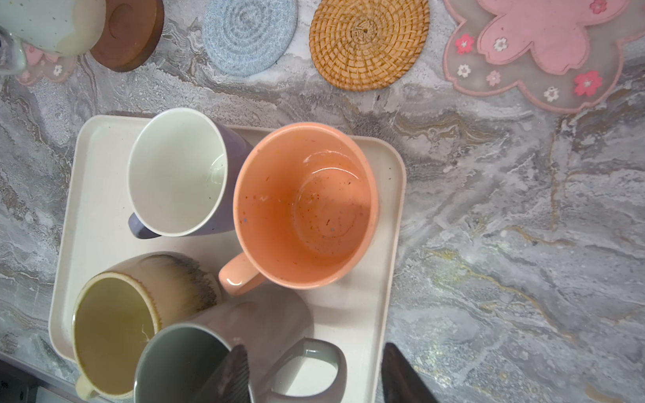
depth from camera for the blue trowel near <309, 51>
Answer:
not in frame
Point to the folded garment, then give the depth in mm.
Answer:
not in view
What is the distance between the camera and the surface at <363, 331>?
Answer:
approximately 231mm
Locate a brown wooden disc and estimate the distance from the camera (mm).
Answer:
<128, 26>, 309mm
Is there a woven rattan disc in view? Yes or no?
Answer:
yes
